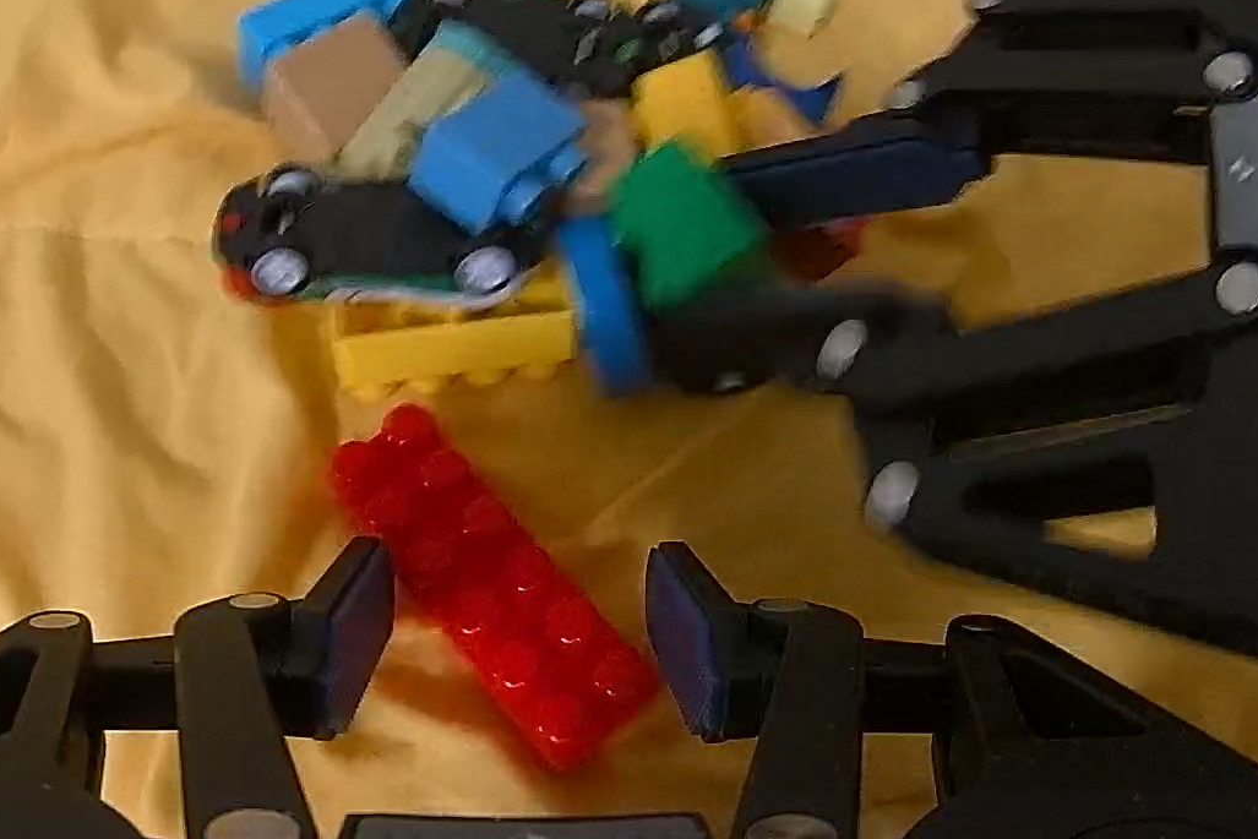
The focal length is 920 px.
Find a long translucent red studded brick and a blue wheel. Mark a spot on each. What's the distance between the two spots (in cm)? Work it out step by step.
Long translucent red studded brick: at (490, 584), depth: about 15.7 cm
Blue wheel: at (605, 300), depth: about 17.6 cm
Gap in the image plane: about 5.5 cm
Depth gap = 17.6 - 15.7 = 1.9 cm
Distance = sqrt(gap in the image plane^2 + depth gap^2) = sqrt(5.5^2 + 1.9^2) = 5.8 cm
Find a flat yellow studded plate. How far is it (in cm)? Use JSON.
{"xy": [446, 346], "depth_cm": 18.6}
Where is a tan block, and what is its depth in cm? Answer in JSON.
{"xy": [331, 82], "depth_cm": 20.9}
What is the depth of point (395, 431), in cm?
17.5
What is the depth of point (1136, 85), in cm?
11.7
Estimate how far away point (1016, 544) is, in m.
0.101
